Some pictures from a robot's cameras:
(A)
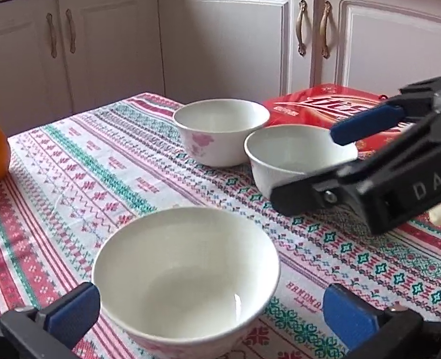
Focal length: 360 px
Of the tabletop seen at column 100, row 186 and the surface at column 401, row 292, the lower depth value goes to the surface at column 401, row 292.
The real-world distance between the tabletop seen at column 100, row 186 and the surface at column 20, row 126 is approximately 807 millimeters.
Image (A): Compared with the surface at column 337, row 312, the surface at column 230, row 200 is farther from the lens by 227 millimeters.
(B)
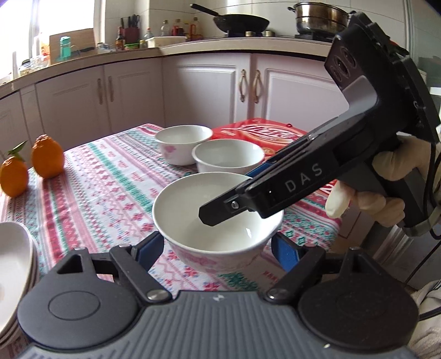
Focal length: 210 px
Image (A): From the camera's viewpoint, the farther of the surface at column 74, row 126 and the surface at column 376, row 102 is the surface at column 376, row 102.
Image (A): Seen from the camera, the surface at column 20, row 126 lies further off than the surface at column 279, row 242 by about 698 millimeters.
